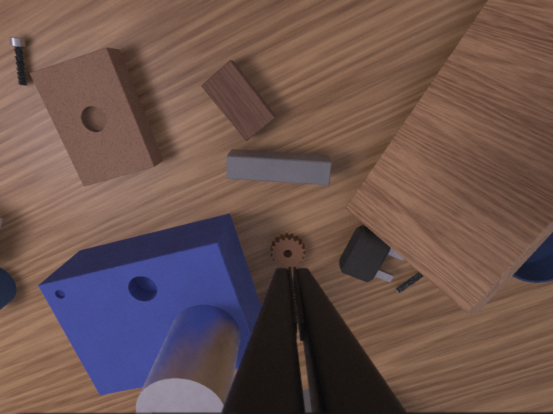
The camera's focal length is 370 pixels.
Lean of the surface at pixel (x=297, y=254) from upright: 90°
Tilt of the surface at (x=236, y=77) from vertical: 89°
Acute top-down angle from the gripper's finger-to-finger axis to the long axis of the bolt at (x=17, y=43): 85°
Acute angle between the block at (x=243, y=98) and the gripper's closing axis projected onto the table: 51°
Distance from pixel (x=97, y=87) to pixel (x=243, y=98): 0.099 m
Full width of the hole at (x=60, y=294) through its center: 0.007 m
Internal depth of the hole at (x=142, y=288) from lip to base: 0.014 m
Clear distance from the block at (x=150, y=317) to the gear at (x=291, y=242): 0.023 m
